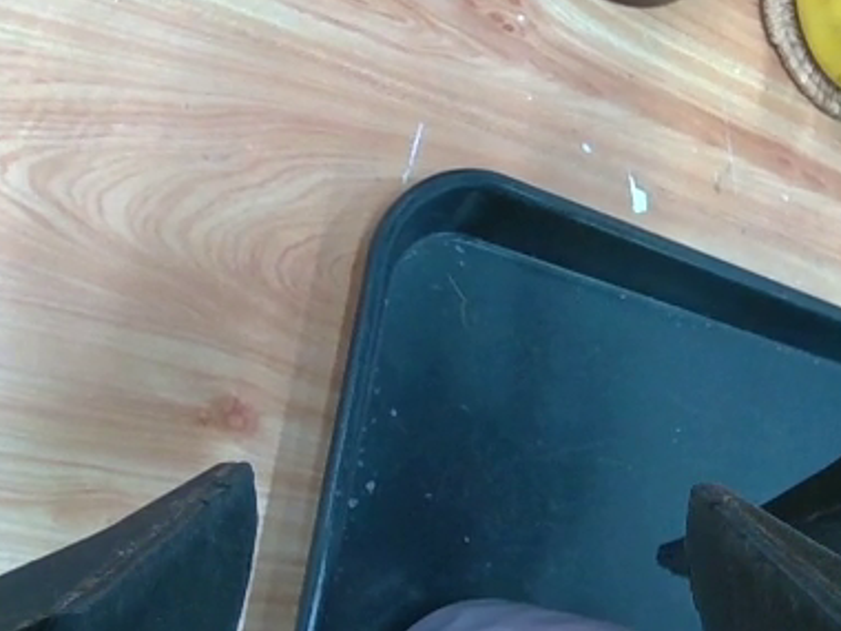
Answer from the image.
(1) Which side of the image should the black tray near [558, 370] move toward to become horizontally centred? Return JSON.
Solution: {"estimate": "left"}
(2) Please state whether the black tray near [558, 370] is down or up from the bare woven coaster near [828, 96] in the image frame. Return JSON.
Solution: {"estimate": "down"}
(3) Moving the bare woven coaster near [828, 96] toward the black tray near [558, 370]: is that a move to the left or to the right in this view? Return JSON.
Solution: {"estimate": "left"}
